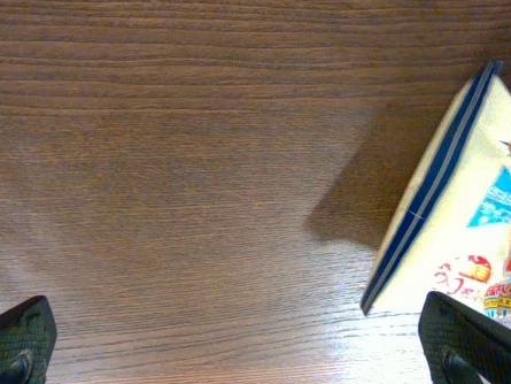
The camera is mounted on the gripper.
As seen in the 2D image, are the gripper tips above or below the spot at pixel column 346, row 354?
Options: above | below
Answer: above
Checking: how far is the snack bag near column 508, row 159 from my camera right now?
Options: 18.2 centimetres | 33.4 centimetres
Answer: 18.2 centimetres
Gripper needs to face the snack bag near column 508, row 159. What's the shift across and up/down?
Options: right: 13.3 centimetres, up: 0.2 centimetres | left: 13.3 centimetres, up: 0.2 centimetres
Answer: right: 13.3 centimetres, up: 0.2 centimetres
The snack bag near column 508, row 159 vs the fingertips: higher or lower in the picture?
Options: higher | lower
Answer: higher
